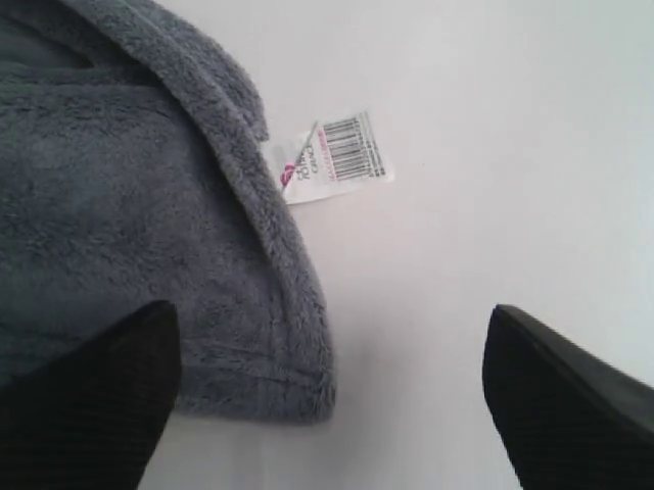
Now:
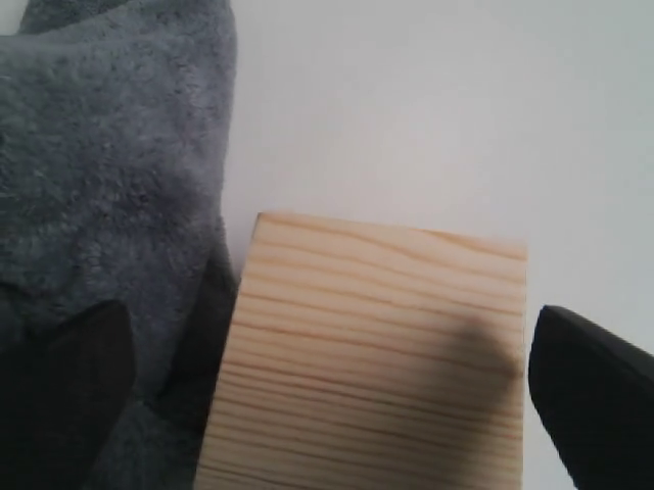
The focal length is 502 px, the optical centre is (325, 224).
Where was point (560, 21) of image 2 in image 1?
out of view
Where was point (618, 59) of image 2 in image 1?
out of view
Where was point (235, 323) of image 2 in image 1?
out of view
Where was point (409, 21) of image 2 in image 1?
out of view
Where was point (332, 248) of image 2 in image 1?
out of view
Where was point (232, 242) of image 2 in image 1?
out of view
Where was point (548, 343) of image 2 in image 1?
on the gripper
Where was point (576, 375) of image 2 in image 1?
on the gripper
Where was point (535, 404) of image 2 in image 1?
on the gripper
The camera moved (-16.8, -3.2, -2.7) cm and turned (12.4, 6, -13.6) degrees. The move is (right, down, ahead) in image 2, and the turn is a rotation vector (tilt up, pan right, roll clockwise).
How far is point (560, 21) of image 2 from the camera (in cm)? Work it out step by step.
Same point in image 1: out of view, so can't triangulate
Depth ≈ 27.1 cm
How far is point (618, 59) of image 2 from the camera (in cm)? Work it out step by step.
Same point in image 1: out of view, so can't triangulate
Depth ≈ 26.2 cm
